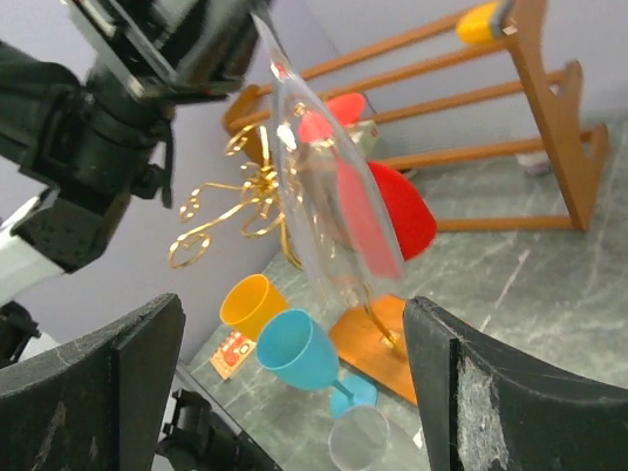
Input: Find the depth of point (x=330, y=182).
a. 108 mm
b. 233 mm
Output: b.
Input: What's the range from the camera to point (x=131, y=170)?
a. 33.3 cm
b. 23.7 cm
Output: a.
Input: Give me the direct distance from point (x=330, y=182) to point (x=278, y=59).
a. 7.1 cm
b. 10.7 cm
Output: a.
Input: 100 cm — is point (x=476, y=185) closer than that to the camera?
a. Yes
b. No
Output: a.
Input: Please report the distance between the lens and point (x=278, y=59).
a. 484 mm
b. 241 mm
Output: b.
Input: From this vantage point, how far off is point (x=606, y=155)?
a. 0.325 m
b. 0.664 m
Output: b.
